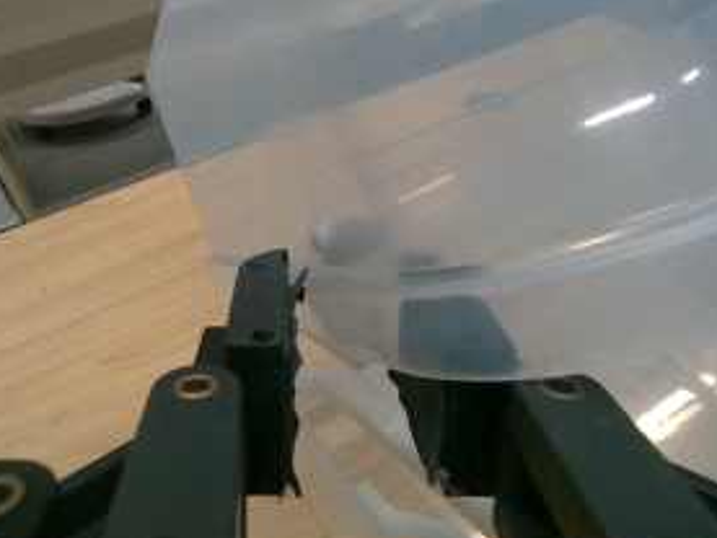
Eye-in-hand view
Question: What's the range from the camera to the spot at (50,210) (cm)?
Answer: 145.4 cm.

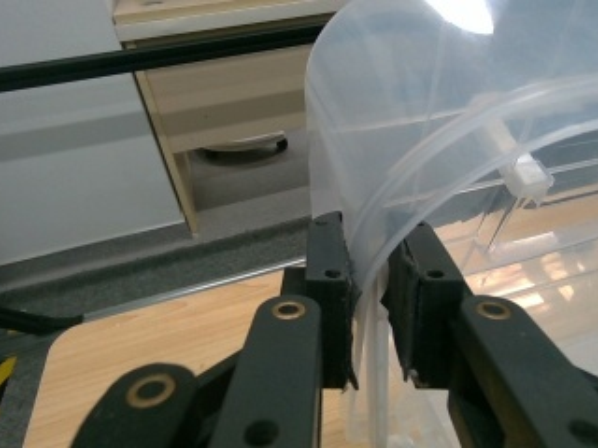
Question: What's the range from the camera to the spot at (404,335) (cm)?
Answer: 8.5 cm.

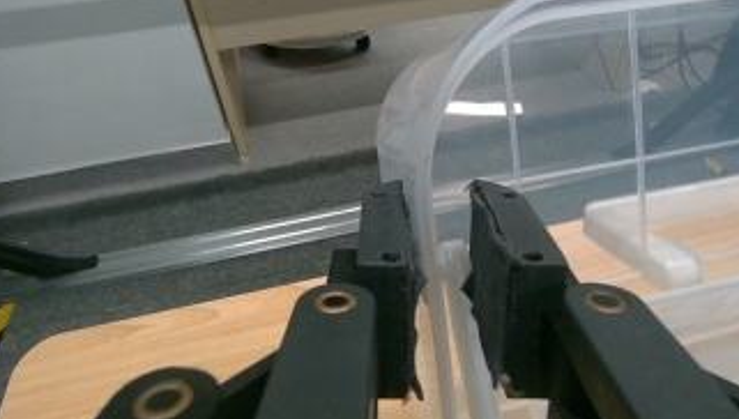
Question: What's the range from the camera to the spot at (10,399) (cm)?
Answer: 31.8 cm.

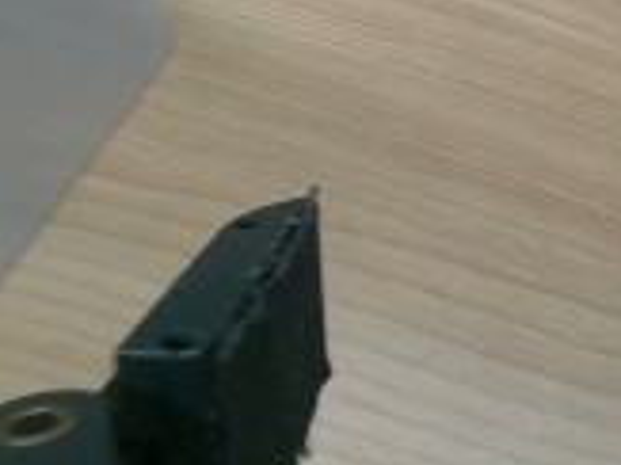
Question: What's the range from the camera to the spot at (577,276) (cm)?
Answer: 17.9 cm.

